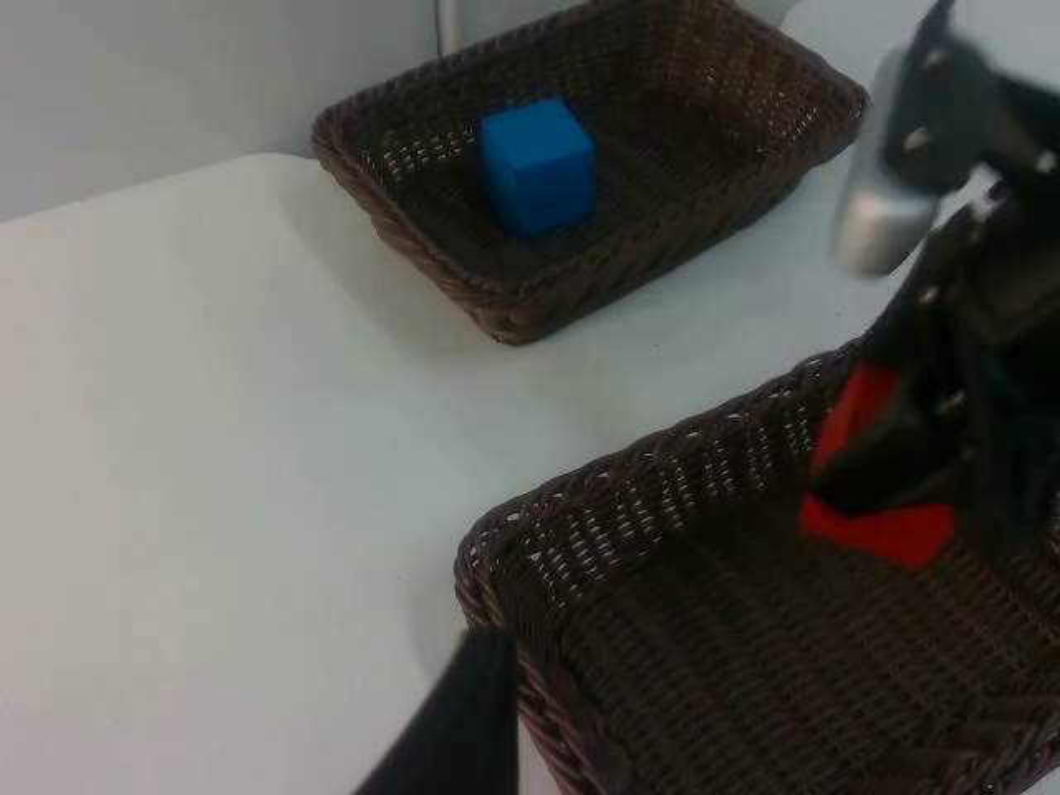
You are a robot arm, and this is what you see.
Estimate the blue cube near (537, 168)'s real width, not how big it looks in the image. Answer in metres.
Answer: approx. 0.067 metres
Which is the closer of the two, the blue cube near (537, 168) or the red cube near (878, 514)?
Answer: the red cube
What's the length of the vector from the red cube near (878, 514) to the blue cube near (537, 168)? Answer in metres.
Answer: approx. 0.284 metres
